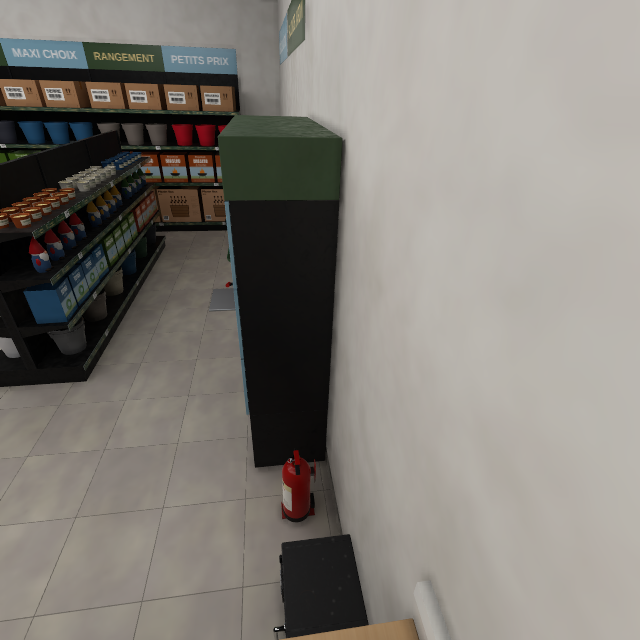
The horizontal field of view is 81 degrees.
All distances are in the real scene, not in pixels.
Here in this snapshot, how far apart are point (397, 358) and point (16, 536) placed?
7.393 feet

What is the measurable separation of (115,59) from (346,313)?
228.51 inches

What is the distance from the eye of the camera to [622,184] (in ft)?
1.092

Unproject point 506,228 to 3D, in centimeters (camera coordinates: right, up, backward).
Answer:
(24.6, 12.1, -49.6)

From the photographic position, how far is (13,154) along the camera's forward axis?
517.7cm

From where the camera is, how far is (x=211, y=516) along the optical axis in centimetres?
204.9

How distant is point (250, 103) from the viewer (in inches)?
221.73

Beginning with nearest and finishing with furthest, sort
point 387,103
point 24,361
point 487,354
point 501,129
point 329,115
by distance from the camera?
point 501,129, point 487,354, point 387,103, point 329,115, point 24,361

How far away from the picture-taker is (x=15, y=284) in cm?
247.5

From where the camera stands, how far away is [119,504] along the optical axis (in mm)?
2092

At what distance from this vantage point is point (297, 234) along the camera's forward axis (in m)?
1.579

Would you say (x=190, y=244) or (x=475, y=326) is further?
(x=190, y=244)

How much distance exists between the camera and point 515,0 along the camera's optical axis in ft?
1.500

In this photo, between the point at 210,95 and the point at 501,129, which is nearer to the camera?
the point at 501,129

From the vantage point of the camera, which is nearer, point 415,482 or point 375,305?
point 415,482

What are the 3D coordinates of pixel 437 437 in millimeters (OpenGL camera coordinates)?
(231, -231, -738)

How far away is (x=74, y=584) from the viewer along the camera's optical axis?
5.753 ft

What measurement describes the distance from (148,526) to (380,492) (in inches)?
58.42

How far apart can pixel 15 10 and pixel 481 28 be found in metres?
6.842

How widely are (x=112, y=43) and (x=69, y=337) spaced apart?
4.487 meters

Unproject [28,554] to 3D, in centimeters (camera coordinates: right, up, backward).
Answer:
(-144.3, -116.1, -185.9)

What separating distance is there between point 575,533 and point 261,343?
1547 millimetres

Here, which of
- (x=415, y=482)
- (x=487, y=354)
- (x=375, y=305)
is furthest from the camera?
(x=375, y=305)
